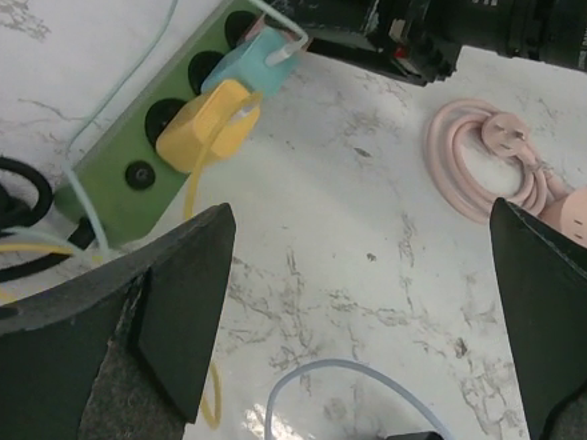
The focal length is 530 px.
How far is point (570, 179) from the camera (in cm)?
47.3
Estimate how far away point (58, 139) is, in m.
0.305
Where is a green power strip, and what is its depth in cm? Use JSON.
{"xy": [128, 183], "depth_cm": 27.3}
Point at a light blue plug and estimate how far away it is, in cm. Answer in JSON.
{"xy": [244, 63], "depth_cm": 29.1}
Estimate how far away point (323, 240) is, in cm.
34.3
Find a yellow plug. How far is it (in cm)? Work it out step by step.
Position in the image: (186, 135)
Edge pixels: (175, 168), (245, 89)
Apparent span = √((245 − 175)² + (168 − 89)²) = 106 px
Physical span ≈ 5.8 cm
Depth = focal length × physical span / apparent span = 530 × 5.8 / 106 = 29.0 cm
